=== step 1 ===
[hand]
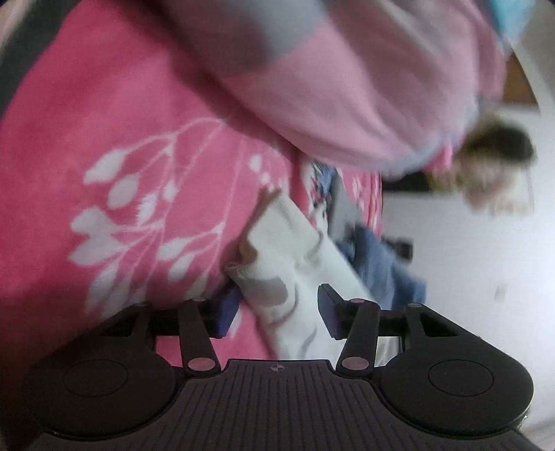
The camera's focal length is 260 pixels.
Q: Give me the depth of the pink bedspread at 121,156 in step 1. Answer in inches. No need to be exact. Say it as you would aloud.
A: Three inches.
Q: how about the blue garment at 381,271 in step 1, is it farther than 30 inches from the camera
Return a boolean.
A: False
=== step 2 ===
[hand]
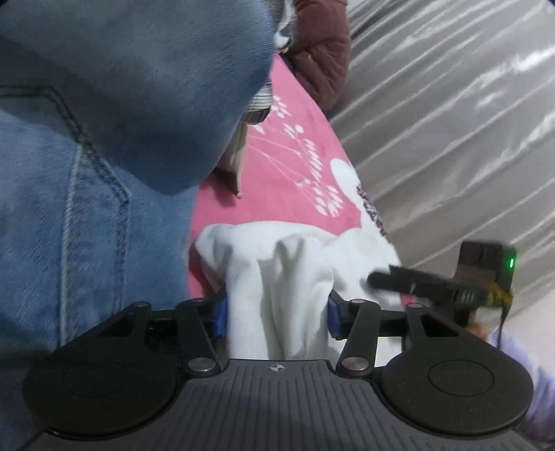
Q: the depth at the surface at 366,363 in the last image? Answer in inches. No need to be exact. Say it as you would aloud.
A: Two inches.
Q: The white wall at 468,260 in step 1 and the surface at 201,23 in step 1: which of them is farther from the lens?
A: The white wall at 468,260 in step 1.
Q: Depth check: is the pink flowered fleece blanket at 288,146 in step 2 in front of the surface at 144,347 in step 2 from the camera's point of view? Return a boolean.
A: False
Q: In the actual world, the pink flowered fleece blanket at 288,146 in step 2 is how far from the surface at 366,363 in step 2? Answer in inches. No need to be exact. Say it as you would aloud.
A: Nine inches.
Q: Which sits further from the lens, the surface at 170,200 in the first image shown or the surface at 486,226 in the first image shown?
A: The surface at 486,226 in the first image shown.
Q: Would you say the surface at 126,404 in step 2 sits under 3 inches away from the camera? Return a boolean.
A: True
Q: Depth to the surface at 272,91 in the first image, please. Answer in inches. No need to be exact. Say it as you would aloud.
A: Five inches.
